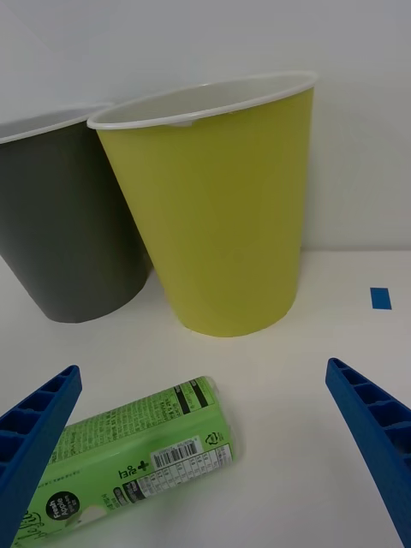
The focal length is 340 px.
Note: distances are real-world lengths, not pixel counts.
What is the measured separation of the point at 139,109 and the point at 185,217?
0.17 meters

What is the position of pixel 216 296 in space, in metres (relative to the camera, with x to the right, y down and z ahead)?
(0.014, 0.020, 0.331)

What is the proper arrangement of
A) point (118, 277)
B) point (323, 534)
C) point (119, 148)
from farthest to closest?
point (118, 277), point (119, 148), point (323, 534)

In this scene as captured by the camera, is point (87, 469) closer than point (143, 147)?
Yes

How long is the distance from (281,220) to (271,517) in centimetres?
22.4

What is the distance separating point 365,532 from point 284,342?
16.8 cm

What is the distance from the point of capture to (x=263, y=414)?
11.16 inches

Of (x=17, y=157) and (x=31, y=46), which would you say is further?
(x=31, y=46)

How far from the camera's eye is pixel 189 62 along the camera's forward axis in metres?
0.38

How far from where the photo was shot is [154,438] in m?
0.22

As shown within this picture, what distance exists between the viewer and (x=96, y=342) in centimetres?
39.6

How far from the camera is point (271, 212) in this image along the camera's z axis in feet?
0.93

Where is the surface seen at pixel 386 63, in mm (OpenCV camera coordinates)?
(185, -213, 332)

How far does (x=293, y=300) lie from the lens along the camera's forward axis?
39.1 cm

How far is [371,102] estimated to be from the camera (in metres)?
0.35

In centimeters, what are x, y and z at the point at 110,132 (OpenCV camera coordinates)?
(-6.8, -10.8, 25.1)

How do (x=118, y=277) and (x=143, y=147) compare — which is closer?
(x=143, y=147)

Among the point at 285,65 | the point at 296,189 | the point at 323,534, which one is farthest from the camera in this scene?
the point at 285,65

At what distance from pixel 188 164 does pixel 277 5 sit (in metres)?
0.22

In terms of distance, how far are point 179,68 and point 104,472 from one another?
0.41 metres

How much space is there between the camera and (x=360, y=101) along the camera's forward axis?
0.36 meters

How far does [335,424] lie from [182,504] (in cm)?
13.1

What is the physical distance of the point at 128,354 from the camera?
0.37 m
